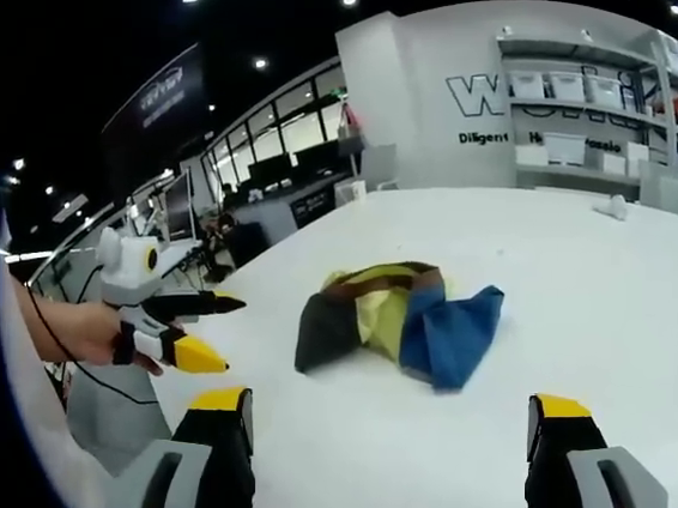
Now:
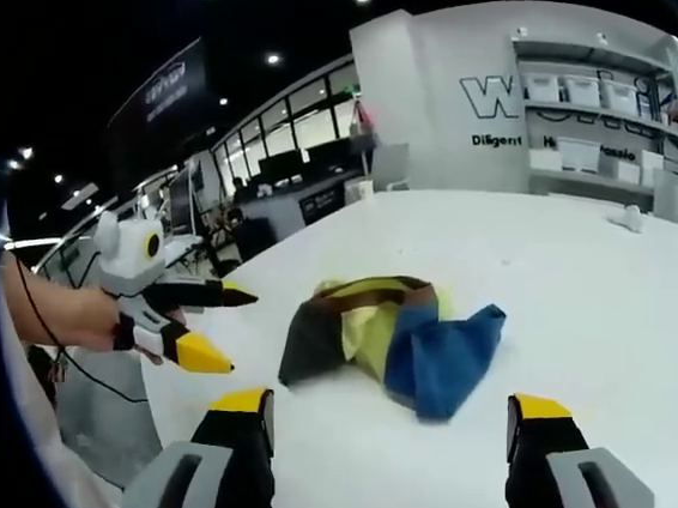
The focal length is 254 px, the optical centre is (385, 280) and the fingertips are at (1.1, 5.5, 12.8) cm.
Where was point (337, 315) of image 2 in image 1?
[351, 301]
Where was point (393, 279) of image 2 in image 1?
[400, 266]
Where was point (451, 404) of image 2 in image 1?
[461, 375]
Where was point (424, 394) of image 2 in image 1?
[437, 367]
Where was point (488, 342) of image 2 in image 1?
[490, 318]
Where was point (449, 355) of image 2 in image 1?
[457, 332]
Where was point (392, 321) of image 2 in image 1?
[403, 303]
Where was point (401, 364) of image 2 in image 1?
[414, 343]
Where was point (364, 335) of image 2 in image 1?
[378, 318]
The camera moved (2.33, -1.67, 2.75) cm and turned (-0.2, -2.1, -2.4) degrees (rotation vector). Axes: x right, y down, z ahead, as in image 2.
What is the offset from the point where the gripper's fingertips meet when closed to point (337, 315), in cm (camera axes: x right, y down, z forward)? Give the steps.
Same point in image 1: (351, 301)
Lens distortion: small
Without the rotation = (351, 301) rotated by (0.2, 2.1, 2.4) degrees = (360, 299)
Parallax in x = 360 - 337 = 23 px
Pixels from centre = 360 - 385 = -25 px
Depth = (focal length * move right - pixels from centre * move ahead) / parallax = (254 * 2.33 - (-25) * 2.75) / 23 = (591.82 - (-68.75)) / 23 = 660.57 / 23 = 28.7 cm
Right of the camera ≈ -5.6 cm
Down from the camera ≈ 4.1 cm
Offset = (right, down, depth) - fingertips = (-5.6, 4.1, 28.7) - (1.1, 5.5, 12.8) = (-6.7, -1.4, 15.9) cm
Between the fingers? no
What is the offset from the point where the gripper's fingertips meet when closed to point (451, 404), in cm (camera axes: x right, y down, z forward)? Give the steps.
Same point in image 1: (461, 375)
Lens distortion: too large to triangulate
Estimated depth ≈ 22.4 cm
Right of the camera ≈ 6.4 cm
Down from the camera ≈ 12.3 cm
Offset = (right, down, depth) - fingertips = (6.4, 12.3, 22.4) - (1.1, 5.5, 12.8) = (5.3, 6.8, 9.6) cm
Between the fingers? no
